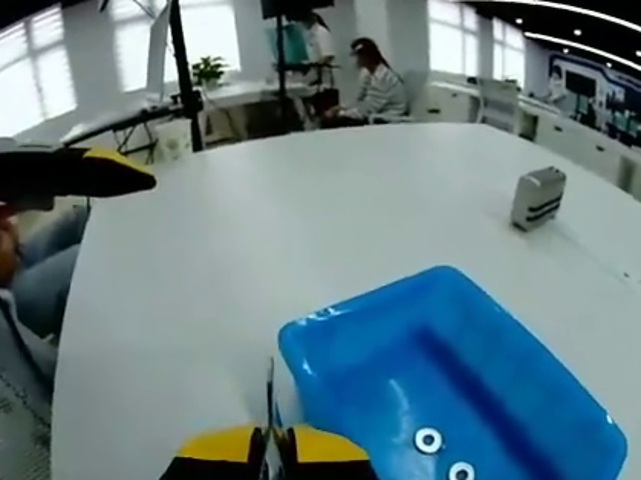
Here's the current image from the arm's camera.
Can you tell how far pixel [505, 133] is from the camera? In cm, please. Number only. -> 91
Is pixel [63, 127] further away from the camera than the blue container near [358, 315]? Answer yes or no. -> Yes.
Which is at a greater distance from the camera, pixel [299, 358] or pixel [245, 69]? -> pixel [245, 69]
From this vantage point, how far off is pixel [132, 20]? In cm, please. Number only. -> 282
Does pixel [436, 260] or pixel [211, 451] sit farther from the camera? -> pixel [436, 260]
